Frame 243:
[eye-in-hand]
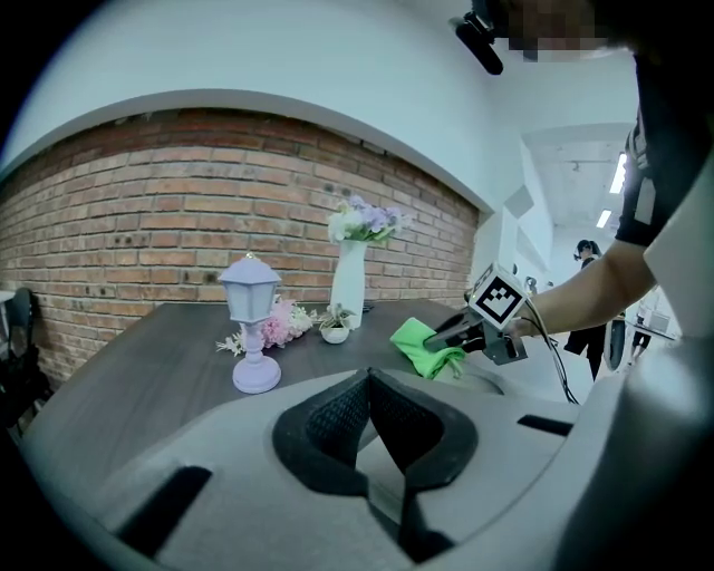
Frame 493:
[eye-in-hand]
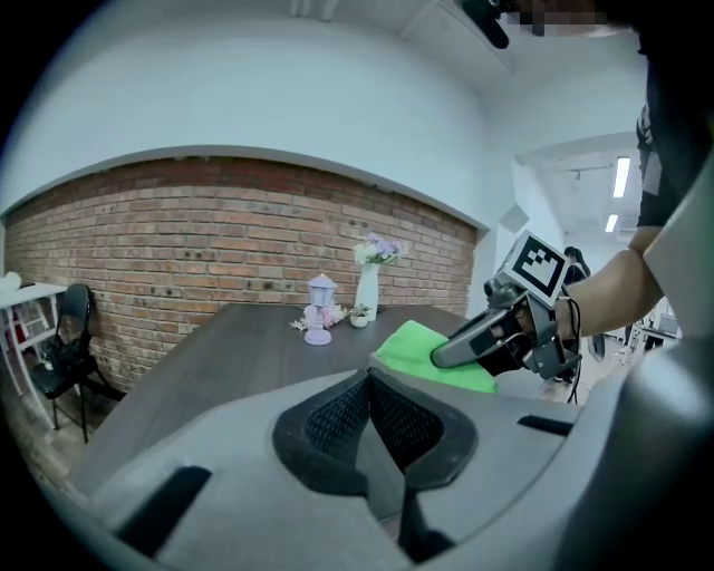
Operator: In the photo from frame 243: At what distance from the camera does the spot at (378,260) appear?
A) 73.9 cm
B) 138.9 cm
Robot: A
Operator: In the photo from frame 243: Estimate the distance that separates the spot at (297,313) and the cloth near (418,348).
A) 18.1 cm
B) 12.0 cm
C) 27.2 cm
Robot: C
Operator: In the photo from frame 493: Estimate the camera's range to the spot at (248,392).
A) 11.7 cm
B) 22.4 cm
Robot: B
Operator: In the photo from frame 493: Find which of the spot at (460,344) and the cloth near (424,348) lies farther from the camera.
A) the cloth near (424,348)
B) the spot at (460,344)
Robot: A
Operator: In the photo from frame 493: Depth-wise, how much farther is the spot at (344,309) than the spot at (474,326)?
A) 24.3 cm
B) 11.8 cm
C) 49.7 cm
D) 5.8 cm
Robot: C
